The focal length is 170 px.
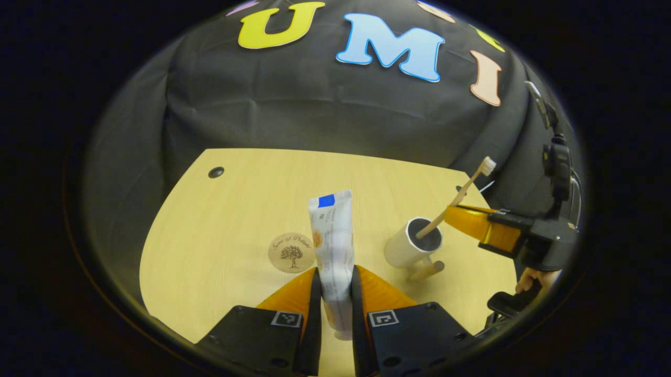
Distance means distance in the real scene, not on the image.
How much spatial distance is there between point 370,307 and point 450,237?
429 mm

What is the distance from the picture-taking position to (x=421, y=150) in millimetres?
739

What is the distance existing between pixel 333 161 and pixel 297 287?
0.531 m

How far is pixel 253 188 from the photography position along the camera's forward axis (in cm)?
44.9

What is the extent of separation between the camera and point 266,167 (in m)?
0.524

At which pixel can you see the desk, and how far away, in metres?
(220, 220), 0.353 metres

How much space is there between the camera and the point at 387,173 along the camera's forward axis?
0.552 meters

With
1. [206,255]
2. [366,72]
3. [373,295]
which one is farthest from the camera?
[366,72]

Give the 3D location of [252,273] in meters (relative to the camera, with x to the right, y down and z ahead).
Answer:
(-0.172, 0.184, 0.270)

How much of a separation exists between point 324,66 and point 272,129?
376mm

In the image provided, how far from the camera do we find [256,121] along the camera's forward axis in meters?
0.610

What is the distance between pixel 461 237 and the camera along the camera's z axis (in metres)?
0.388

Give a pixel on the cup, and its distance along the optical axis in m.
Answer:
(411,246), 0.254 m

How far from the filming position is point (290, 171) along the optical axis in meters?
0.524

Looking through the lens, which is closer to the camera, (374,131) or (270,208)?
(270,208)

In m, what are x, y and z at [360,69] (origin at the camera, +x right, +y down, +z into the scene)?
(0.084, -0.529, 0.471)

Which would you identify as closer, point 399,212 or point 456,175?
point 399,212

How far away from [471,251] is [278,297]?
0.532 m

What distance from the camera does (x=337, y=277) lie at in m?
0.109
